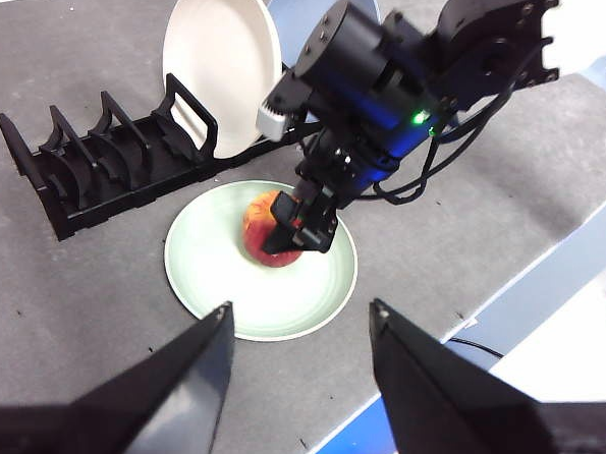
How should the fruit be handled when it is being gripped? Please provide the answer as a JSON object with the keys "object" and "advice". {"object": "fruit", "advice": "Grip it gently but securely around its sides, so that it is neither bruised nor allowed to roll away."}
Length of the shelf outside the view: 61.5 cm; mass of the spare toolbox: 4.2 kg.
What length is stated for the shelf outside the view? 61.5 cm
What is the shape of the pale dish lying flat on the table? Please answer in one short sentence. The dish is round.
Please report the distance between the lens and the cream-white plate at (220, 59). The depth is 55.3cm.
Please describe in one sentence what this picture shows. A black robotic arm is gripping a red and yellow fruit over a pale plate on a dark tabletop, next to a black rack with a whitish plate standing in it.
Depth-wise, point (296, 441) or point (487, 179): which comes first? Closer: point (296, 441)
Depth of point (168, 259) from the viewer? Roughly 46.1cm from the viewpoint.
